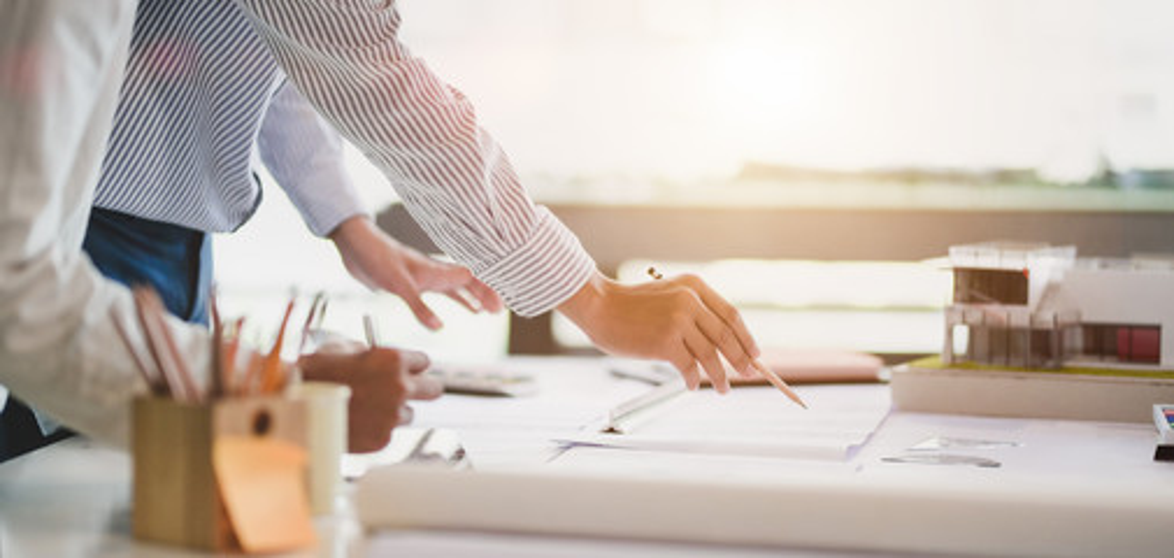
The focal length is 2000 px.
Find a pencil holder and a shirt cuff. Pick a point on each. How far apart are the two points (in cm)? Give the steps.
Pencil holder: at (201, 475), depth ≈ 132.4 cm
Shirt cuff: at (540, 268), depth ≈ 177.0 cm
Gap across the image ≈ 25.5 cm
Depth gap = 177.0 - 132.4 = 44.6 cm
Straight-line distance = √(gap across the image² + depth gap²) = √(25.5² + 44.6²) = 51.4 cm
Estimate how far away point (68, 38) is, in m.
1.399
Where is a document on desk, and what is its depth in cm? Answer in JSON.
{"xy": [754, 424], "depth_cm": 184.5}
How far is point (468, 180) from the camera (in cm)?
174.0
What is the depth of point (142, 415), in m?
1.346
